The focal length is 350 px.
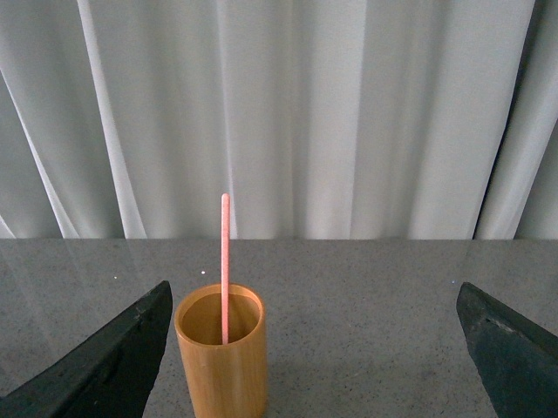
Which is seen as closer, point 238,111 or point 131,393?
point 131,393

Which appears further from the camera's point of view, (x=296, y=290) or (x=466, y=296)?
(x=296, y=290)

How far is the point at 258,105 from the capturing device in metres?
0.520

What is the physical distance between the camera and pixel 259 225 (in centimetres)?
63.5

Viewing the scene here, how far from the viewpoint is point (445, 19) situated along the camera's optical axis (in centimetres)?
47.1

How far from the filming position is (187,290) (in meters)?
0.527

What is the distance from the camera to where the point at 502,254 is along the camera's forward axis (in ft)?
1.944

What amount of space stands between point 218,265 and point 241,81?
291mm

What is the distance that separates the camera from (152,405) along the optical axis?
36.7 cm

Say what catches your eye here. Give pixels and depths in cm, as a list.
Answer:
- bamboo holder (221, 353): 28.0 cm
- pink chopstick (223, 261): 33.4 cm

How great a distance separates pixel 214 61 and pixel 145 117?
0.450 ft

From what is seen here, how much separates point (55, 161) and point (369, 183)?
1.714 ft

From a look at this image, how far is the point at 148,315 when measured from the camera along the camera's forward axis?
8.3cm

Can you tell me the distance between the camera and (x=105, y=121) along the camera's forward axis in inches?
20.62

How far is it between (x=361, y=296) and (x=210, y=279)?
23.3 centimetres

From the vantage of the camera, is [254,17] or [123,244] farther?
[123,244]

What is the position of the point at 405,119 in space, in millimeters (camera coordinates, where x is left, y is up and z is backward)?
(-198, 147, -544)

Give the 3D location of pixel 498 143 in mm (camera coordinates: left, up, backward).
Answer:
(-352, 113, -554)
